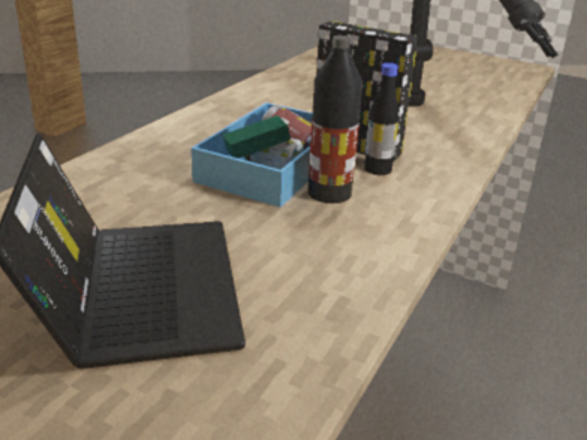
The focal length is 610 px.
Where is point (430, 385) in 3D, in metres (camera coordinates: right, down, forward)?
(0.455, 0.545, 2.077)

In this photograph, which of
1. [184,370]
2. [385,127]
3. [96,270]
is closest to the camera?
[184,370]

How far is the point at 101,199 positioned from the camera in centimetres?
115.3

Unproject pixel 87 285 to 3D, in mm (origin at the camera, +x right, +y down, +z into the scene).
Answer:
(-297, 93, 906)

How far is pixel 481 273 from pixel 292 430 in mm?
1983

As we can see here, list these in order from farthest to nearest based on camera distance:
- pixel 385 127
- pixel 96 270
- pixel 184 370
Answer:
pixel 385 127, pixel 96 270, pixel 184 370

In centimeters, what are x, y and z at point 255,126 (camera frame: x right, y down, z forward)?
(-7.7, -18.9, 122.7)

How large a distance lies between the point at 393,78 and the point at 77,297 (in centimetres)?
70.9

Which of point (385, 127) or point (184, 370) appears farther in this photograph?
point (385, 127)

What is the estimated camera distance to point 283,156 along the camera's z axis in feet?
4.024

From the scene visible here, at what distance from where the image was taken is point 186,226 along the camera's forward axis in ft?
3.487

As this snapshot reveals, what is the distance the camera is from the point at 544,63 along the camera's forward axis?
2.053 metres

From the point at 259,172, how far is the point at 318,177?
11.1 cm

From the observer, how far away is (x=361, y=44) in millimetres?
1252

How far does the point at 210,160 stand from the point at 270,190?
0.445 ft

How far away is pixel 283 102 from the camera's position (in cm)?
163.5

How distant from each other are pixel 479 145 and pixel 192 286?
0.833 metres

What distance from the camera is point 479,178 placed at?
1.290 m

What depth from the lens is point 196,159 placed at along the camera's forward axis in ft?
3.922

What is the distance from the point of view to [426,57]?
1591 mm

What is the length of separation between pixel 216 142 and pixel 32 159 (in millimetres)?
446
